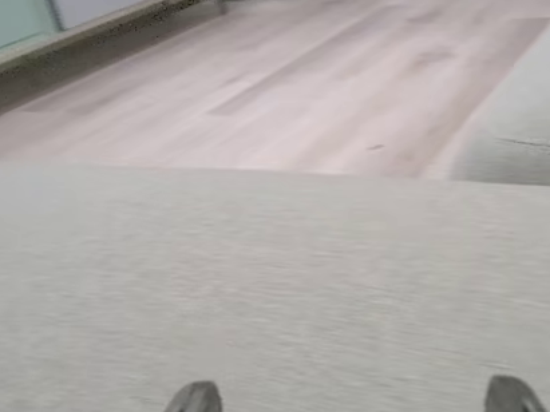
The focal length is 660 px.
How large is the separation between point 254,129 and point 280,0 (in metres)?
1.669

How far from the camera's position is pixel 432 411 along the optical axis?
0.610 feet

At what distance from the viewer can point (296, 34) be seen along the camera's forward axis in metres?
2.556

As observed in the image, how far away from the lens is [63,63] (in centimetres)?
278.9

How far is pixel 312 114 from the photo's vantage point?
172.0cm

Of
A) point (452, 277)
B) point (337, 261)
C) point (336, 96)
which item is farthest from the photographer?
point (336, 96)

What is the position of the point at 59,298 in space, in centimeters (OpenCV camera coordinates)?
(-9.6, 4.2, 30.2)

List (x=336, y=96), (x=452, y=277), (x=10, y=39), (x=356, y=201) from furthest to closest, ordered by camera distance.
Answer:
(x=10, y=39)
(x=336, y=96)
(x=356, y=201)
(x=452, y=277)

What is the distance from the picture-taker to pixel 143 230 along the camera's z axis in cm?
35.8

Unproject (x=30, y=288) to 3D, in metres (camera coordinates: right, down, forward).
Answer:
(-0.114, 0.039, 0.320)

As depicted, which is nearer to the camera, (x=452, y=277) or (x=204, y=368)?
(x=204, y=368)

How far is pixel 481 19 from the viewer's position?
2274 millimetres

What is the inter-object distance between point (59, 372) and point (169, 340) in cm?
4.2

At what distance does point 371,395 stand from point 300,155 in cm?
129.3

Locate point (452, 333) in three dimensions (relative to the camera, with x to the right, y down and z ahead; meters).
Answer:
(0.061, 0.043, 0.219)

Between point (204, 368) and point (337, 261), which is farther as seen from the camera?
point (337, 261)

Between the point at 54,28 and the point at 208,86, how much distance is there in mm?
608

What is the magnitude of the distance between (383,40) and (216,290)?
6.771ft

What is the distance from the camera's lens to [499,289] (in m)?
0.239

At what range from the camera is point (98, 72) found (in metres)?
2.529

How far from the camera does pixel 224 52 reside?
8.125ft

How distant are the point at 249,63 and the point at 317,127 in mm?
728

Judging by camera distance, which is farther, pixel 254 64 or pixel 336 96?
pixel 254 64
